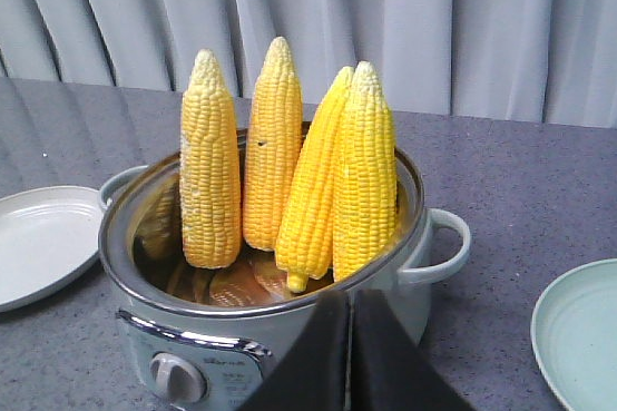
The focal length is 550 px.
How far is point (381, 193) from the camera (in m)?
0.401
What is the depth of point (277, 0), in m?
0.787
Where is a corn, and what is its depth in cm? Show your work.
Location: (209, 183)
Endpoints: (207, 50), (211, 267)
Apparent size = √((211 − 207)² + (267 − 50)²) = 217 px
Physical size ≈ 17.5 cm
Distance = focal length × physical size / apparent size = 550 × 17.5 / 217 = 44.4 cm
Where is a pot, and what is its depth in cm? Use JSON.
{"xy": [202, 352], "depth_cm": 32.7}
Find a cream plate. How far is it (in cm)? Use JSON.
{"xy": [46, 226], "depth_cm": 62.2}
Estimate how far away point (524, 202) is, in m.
0.604
